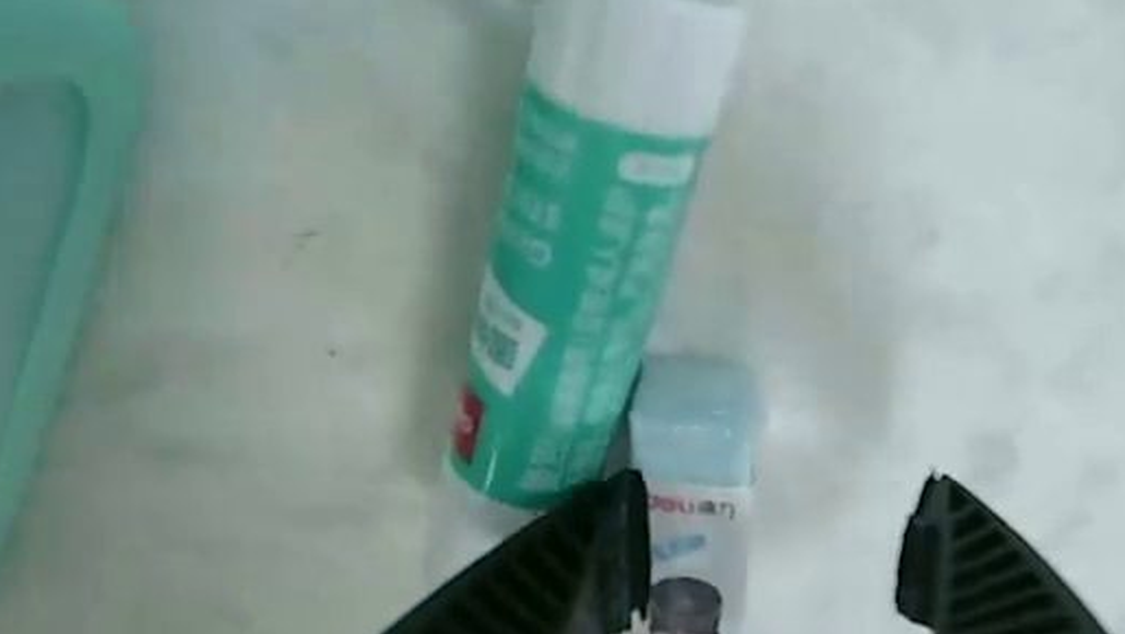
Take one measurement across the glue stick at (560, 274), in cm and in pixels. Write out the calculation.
Real size: about 2.2 cm
Opposite edges: (487, 259), (662, 296)
Size in the image = sqrt((662 - 487)^2 + (296 - 259)^2) = 179 px
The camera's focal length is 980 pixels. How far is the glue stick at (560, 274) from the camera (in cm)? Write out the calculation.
Depth = focal length * real size / size in the image = 980 * 2.2 / 179 = 12.0 cm
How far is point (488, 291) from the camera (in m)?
0.123
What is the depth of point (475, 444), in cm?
13.1
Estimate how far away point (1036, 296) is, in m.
0.131
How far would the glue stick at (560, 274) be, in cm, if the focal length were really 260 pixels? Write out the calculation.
Depth = focal length * real size / size in the image = 260 * 2.2 / 179 = 3.2 cm
